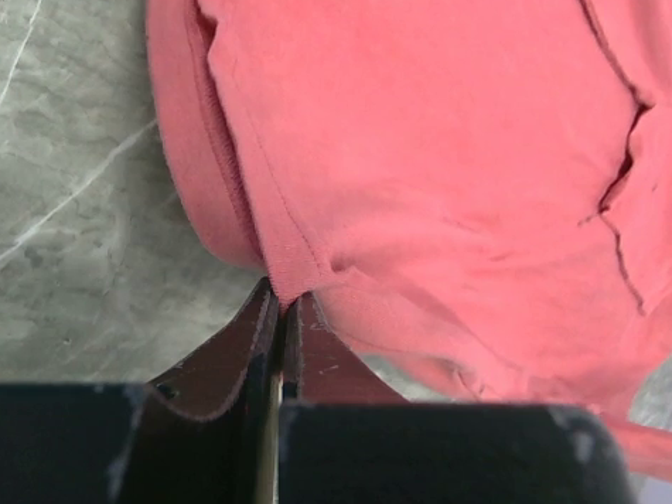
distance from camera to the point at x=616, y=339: 53cm
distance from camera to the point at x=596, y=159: 43cm
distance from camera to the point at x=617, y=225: 47cm
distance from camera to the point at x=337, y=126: 27cm
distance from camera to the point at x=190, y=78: 20cm
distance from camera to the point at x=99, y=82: 20cm
